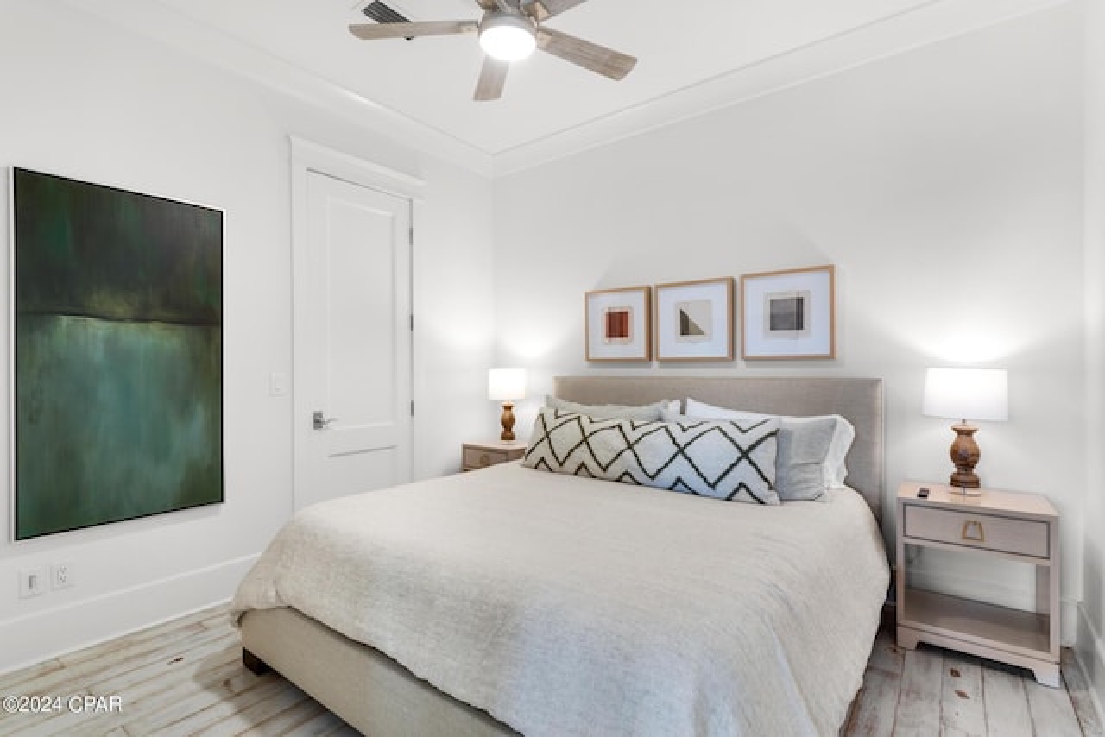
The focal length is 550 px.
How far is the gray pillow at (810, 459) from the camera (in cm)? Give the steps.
Opposite edges: (805, 418), (805, 500)
Physical span ≈ 34.6 cm
Span in the image = 500 - 418 = 82 px
Depth = focal length × physical span / span in the image = 550 × 34.6 / 82 = 232.1 cm
